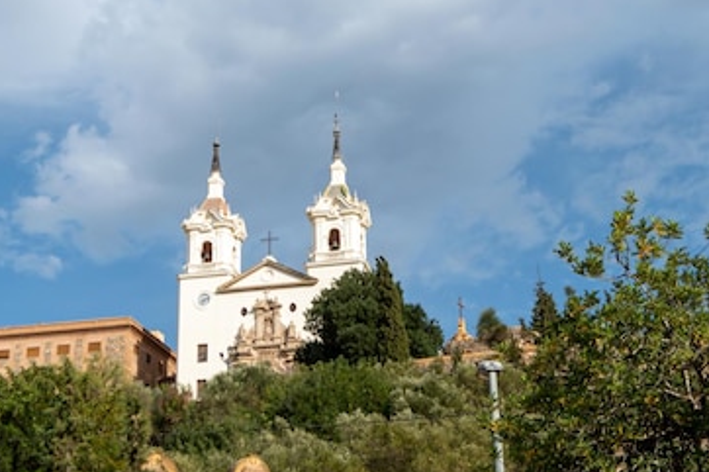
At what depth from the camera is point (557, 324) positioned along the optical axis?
10.1m

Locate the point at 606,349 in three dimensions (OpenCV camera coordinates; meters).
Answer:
(2.24, 1.02, 9.32)

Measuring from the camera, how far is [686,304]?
370 inches

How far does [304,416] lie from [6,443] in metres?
20.6

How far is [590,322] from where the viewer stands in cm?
958

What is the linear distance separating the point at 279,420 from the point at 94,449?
21.5 meters

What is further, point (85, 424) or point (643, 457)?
point (85, 424)

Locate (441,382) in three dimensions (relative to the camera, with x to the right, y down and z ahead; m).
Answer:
(3.38, 5.75, 40.39)

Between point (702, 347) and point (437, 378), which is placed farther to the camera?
point (437, 378)

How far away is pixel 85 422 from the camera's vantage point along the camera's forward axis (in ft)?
51.8

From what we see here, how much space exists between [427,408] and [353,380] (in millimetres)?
4027

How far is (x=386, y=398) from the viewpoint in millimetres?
39153

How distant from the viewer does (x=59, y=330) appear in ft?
209

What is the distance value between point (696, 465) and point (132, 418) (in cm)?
786

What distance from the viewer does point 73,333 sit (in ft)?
208

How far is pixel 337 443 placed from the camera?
105 ft

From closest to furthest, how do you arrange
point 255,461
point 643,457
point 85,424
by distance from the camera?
point 643,457
point 85,424
point 255,461

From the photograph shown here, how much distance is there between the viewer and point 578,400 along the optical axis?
897 centimetres

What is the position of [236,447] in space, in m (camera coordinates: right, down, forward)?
(-4.00, 7.13, 34.37)

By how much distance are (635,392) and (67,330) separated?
58703 millimetres

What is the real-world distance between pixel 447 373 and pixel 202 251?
2815cm

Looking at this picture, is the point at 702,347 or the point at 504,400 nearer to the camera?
the point at 702,347

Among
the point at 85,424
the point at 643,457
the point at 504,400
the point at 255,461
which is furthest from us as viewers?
the point at 255,461
